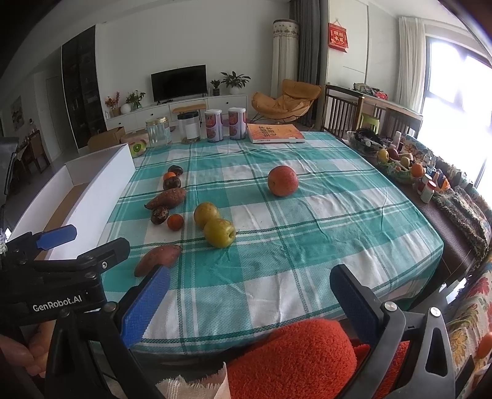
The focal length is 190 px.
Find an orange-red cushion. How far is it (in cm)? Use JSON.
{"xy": [295, 356], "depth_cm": 15.3}
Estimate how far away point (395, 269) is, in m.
0.267
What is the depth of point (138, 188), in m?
0.460
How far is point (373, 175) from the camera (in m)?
0.518
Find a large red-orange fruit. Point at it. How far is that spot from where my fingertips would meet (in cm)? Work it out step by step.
Where the fingertips would meet: at (250, 263), depth ~ 12.9 cm
Large red-orange fruit: at (282, 180), depth ~ 39.2 cm
Forward = object depth - fingertip depth = 39.2 - 12.9 = 26.3 cm
Right of the fingertips ~ 6.9 cm
Down from the fingertips ~ -10.0 cm
Distance = sqrt(forward**2 + right**2 + down**2) = sqrt(26.3**2 + 6.9**2 + (-10.0)**2) = 29.0 cm
